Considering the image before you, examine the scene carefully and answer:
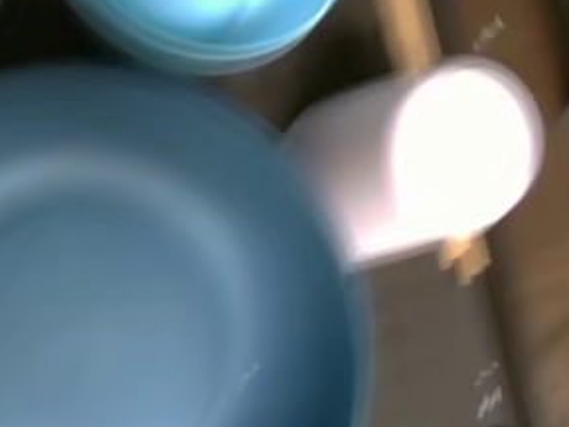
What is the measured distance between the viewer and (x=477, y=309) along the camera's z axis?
32.3 cm

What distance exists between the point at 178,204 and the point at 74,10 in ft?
0.303

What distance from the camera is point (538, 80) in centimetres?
35.3

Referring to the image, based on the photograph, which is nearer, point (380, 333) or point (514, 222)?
point (380, 333)

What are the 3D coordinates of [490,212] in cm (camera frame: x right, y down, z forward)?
(6.9, 0.0, 23.1)

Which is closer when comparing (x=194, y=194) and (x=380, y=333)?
(x=194, y=194)

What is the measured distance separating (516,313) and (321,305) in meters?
0.123

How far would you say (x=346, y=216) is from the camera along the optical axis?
0.254m

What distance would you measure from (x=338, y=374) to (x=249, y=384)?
42 mm

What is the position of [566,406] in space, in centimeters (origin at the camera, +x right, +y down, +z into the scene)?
(13.9, 9.7, 34.1)

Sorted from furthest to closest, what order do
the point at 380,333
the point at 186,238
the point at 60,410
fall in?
1. the point at 380,333
2. the point at 186,238
3. the point at 60,410

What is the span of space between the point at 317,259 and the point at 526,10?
0.639 ft

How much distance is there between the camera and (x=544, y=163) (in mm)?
350

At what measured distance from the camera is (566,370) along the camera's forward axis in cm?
34.3

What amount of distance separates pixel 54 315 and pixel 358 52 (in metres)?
0.183

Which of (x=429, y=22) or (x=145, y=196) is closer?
(x=145, y=196)

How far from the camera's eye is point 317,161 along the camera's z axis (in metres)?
0.260

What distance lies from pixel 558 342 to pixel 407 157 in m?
0.177

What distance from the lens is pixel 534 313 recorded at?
339 millimetres

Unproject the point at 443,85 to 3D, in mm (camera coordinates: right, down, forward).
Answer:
(52, -42, 225)

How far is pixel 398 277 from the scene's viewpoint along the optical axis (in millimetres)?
309

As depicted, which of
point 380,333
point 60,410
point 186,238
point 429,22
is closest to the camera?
point 60,410

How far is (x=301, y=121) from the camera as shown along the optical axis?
287mm
